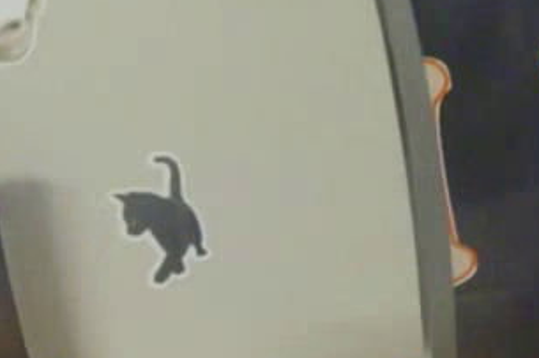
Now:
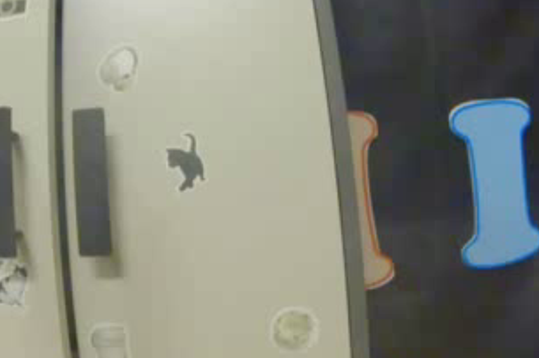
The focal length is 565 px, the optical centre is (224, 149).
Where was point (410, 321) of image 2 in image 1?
[501, 324]
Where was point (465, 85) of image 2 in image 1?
out of view
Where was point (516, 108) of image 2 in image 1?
out of view
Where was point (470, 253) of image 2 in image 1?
out of view
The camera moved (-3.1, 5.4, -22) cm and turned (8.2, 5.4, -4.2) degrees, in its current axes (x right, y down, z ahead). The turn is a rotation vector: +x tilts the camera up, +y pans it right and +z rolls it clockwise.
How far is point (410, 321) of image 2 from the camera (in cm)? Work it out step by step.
Match in image 1: (501, 324)
Lens distortion: too large to triangulate
Estimated depth ≈ 85.9 cm
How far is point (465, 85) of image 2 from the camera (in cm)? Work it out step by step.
Match in image 1: out of view, so can't triangulate
Estimated depth ≈ 90.3 cm
